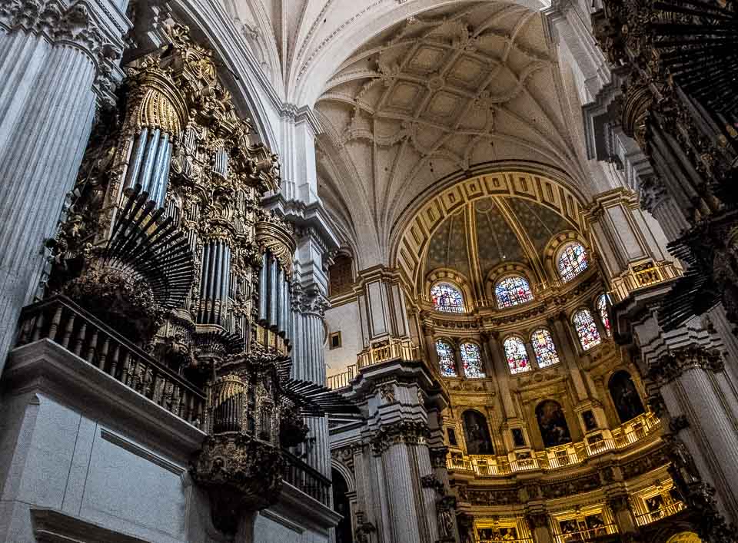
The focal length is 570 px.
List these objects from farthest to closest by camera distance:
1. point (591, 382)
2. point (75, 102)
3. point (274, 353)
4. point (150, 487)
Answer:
point (591, 382) > point (274, 353) > point (75, 102) > point (150, 487)

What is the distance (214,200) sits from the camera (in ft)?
30.3

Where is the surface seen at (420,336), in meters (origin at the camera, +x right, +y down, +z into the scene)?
(2.25, 2.84, 24.86)

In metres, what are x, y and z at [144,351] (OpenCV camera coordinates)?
(-2.34, 0.83, 5.90)

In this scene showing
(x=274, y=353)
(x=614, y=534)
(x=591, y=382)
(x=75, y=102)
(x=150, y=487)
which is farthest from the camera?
(x=591, y=382)

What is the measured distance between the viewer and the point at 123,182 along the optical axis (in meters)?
6.73

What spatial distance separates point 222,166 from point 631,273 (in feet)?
43.8

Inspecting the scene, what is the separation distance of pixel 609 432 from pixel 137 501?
21.4 meters

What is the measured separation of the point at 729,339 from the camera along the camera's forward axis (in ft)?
25.3

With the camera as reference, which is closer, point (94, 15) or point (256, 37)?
point (94, 15)

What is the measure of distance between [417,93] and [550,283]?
1124 centimetres

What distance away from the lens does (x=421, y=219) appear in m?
26.3

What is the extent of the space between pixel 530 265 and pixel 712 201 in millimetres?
22339

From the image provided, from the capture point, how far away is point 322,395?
9.04 meters

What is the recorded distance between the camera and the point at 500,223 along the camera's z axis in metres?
28.8

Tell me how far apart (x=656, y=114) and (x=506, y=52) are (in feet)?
52.2

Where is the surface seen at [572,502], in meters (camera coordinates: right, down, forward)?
(7.88, 8.97, 21.92)

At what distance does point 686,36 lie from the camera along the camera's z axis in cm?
673

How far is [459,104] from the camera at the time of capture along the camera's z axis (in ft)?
79.3

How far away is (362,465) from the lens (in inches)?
671

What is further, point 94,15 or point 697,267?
point 94,15

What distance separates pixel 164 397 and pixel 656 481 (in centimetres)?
1989

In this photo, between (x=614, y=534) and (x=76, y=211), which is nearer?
(x=76, y=211)
